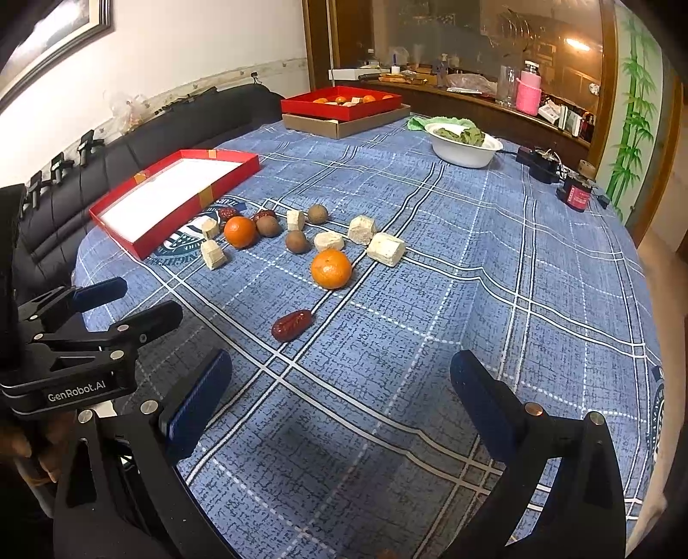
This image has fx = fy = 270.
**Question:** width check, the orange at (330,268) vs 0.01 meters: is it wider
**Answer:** yes

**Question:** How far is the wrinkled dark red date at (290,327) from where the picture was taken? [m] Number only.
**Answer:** 0.187

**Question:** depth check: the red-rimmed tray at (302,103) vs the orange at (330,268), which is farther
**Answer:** red-rimmed tray

